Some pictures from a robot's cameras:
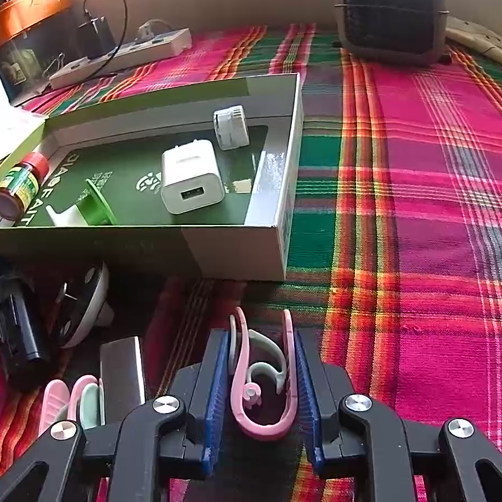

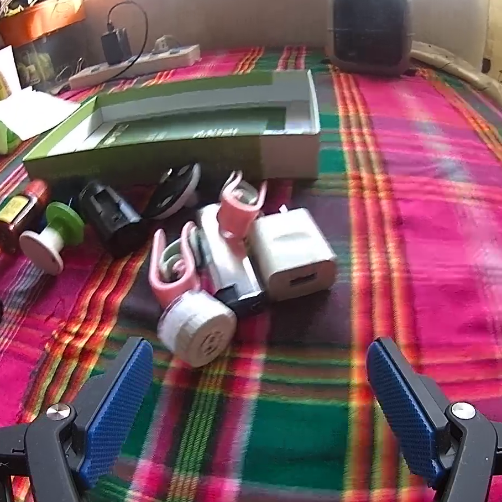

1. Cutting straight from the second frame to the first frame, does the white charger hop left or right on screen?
left
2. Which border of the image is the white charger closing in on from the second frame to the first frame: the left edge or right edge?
left edge
